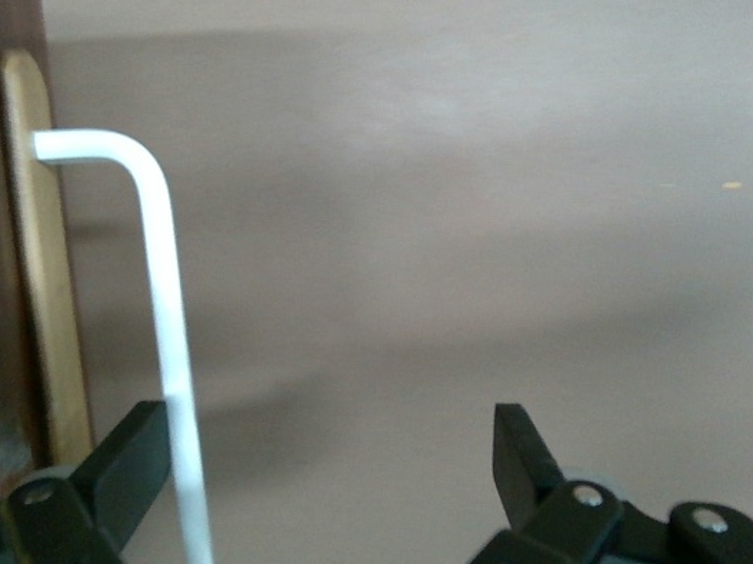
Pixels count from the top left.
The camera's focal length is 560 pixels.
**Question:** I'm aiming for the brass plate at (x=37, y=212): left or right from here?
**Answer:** Left

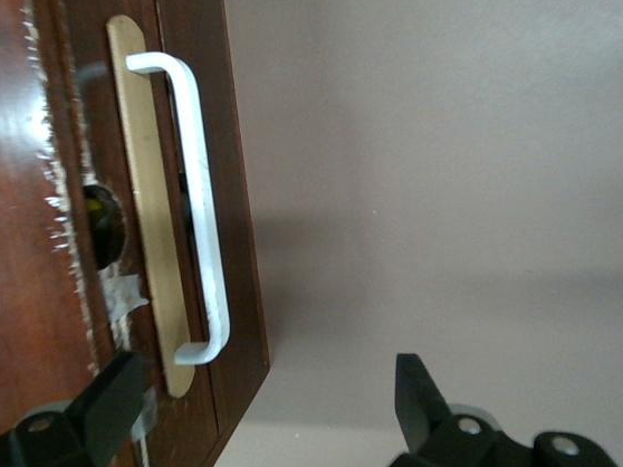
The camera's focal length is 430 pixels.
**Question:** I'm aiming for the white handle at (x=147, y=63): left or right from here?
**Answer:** Left

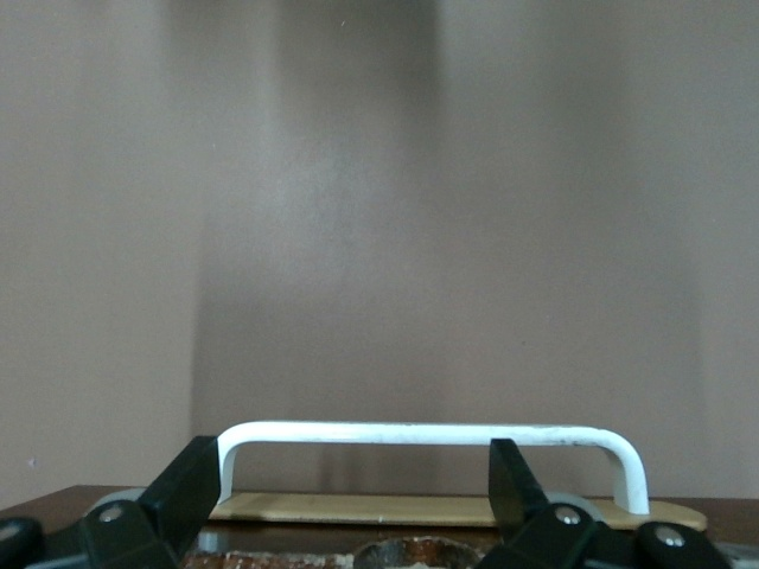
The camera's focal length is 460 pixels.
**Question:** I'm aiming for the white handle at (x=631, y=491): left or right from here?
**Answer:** Right

